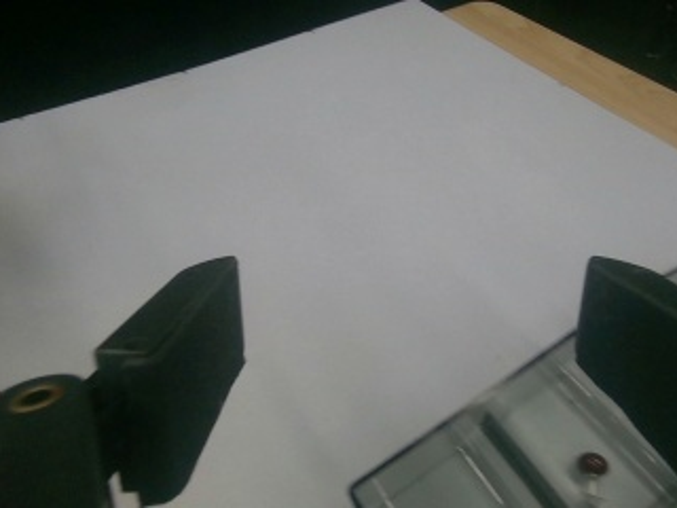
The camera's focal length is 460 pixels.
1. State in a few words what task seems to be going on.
Unclear; possibly approaching the clear tray
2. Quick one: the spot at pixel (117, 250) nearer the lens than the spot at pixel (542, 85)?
yes
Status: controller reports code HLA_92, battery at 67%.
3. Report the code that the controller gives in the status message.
The controller reports code HLA_92.
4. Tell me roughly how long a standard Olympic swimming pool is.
About 50 metres
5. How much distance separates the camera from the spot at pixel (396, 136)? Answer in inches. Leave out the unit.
13.2
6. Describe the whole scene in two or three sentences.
Two dark gripper fingers are open above a plain white surface, with a strip of light wood at the upper right and a dark background behind. At the lower right is a clear, divided plastic tray or box with a small dark reddish-brown round object in it.
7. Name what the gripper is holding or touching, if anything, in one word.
Nothing
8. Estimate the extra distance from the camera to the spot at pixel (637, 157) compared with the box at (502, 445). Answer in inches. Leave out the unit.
4.4
